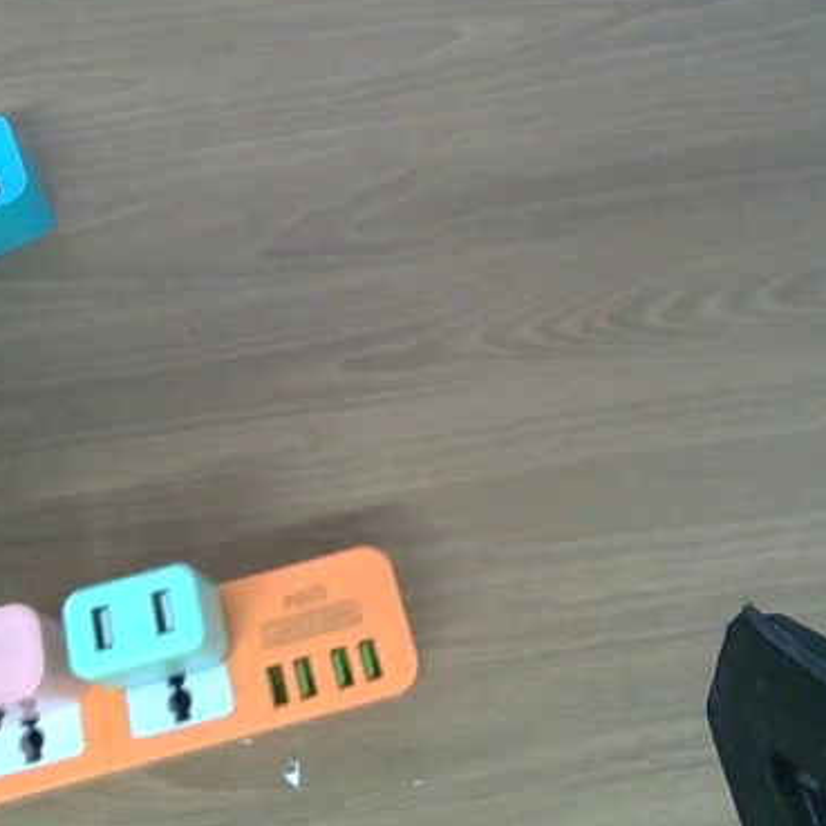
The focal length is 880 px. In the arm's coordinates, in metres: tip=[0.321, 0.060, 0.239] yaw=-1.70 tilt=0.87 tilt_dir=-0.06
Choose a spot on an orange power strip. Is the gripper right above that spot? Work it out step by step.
Orange power strip: at (321, 641)
Spot straight below the gripper: (372, 722)
Gap right in the picture ≈ -0.015 m
Gap up in the picture ≈ 0.024 m
Picture right, in the arm's axes = (cos(yaw), sin(yaw)) = (cos(-1.70), sin(-1.70)) = (-0.129, -0.992)
Picture up, in the arm's axes = (-sin(yaw), cos(yaw)) = (0.992, -0.129)
Move = gap right × picture right + gap up × picture up = -0.015 × (-0.129, -0.992) + 0.024 × (0.992, -0.129) = (0.026, 0.012) m
Goal = tip + move = (0.321, 0.060) + (0.026, 0.012) = (0.347, 0.072) m
Distance to move = √(0.026² + 0.012²) = 0.029 m
Lined up (within 0.02 m)? 0.029 ≥ 0.02, so no
